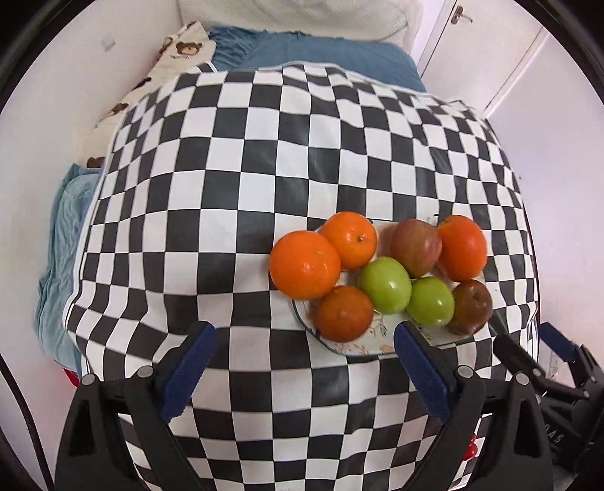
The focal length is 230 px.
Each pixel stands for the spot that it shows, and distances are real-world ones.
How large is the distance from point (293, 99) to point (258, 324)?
271 millimetres

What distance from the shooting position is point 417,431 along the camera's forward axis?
0.684 feet

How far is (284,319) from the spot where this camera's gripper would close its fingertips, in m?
0.105

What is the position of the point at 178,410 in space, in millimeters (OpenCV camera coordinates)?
(-48, 58, 64)

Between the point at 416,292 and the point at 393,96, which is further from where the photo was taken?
the point at 393,96

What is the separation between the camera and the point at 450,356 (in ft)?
0.773

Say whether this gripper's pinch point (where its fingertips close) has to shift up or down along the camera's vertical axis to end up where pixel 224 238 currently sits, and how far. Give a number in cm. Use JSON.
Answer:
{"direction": "up", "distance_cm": 5.4}

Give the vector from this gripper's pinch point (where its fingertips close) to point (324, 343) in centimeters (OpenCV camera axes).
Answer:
(2.0, 4.9, 8.4)

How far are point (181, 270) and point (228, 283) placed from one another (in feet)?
0.172

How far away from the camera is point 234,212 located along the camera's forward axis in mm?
230

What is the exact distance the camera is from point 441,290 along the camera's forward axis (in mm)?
220

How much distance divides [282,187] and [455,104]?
0.429 metres

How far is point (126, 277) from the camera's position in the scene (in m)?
0.232

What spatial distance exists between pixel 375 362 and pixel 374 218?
0.566 feet

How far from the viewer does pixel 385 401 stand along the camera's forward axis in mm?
213

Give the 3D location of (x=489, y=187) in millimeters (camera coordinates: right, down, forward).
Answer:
(324, -122, 295)

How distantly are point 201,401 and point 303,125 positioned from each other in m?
0.324

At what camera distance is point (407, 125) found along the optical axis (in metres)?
0.282

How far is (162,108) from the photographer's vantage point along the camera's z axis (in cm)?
22.6

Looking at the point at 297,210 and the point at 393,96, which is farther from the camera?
the point at 393,96

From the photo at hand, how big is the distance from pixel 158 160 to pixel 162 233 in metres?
0.094

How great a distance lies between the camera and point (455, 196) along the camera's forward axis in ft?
0.973

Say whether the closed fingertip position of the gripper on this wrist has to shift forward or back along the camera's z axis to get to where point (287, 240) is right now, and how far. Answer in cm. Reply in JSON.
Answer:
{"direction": "forward", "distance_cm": 6.8}

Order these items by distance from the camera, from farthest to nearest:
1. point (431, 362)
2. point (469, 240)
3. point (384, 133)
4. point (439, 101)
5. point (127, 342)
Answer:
point (439, 101), point (384, 133), point (469, 240), point (127, 342), point (431, 362)

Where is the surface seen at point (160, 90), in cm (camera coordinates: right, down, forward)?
(-22.1, -25.7, 23.4)

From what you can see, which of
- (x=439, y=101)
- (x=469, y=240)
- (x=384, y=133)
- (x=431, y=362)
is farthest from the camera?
(x=439, y=101)

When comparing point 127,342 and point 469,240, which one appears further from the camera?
point 469,240
